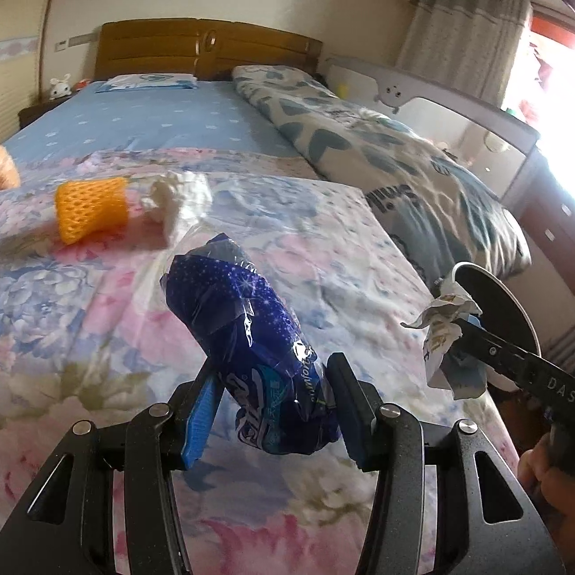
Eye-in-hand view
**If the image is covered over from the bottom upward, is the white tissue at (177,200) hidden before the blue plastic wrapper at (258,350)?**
no

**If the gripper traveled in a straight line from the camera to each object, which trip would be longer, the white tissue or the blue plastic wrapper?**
the white tissue

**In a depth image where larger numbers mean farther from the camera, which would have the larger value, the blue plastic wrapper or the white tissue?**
the white tissue

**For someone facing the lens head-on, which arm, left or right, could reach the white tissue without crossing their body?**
right

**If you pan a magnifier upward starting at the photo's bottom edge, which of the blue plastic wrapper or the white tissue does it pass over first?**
the blue plastic wrapper

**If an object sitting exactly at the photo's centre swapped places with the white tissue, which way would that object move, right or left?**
left

